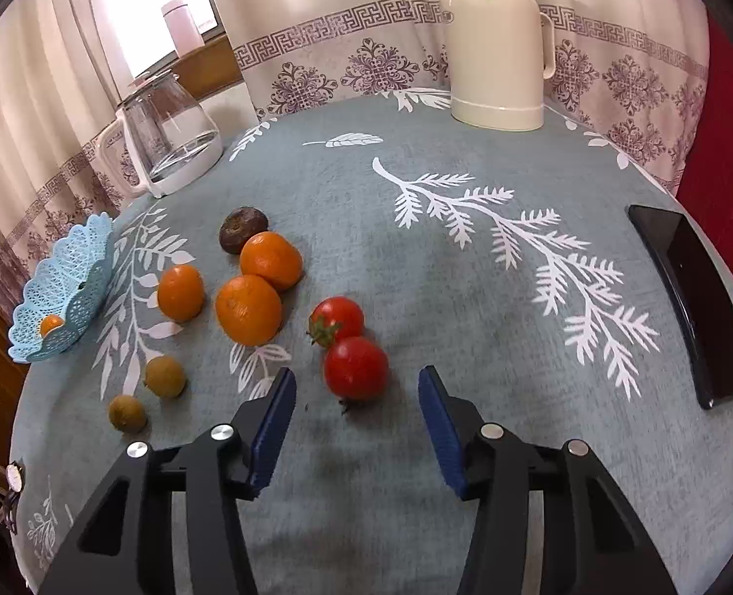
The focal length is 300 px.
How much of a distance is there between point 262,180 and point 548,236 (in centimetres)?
28.1

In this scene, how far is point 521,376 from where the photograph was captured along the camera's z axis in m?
0.123

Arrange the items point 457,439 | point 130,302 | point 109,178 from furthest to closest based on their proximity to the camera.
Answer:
point 109,178, point 130,302, point 457,439

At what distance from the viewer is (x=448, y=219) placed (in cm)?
19.7

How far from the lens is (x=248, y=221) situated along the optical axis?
0.218 metres

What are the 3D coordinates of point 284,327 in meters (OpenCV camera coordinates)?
(-0.047, 0.018, 0.170)

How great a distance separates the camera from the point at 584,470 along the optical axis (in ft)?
0.176

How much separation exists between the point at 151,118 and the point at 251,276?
403mm

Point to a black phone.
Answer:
(689, 297)

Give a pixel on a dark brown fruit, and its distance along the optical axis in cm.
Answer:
[243,223], 21.8 cm

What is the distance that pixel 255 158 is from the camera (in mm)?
354

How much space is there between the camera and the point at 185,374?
0.162m

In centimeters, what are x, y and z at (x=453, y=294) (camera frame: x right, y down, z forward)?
(4.7, -0.2, 15.9)

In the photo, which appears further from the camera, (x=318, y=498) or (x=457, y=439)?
(x=318, y=498)

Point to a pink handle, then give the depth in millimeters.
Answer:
[134, 156], 328 millimeters

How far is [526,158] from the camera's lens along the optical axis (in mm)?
235

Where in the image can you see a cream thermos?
(498,46)

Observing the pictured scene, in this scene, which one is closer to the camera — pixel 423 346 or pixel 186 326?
pixel 423 346

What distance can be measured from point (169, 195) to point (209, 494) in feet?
1.508

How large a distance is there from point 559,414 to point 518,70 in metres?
0.336

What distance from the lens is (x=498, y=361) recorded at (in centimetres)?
13.0

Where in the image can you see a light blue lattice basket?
(73, 267)
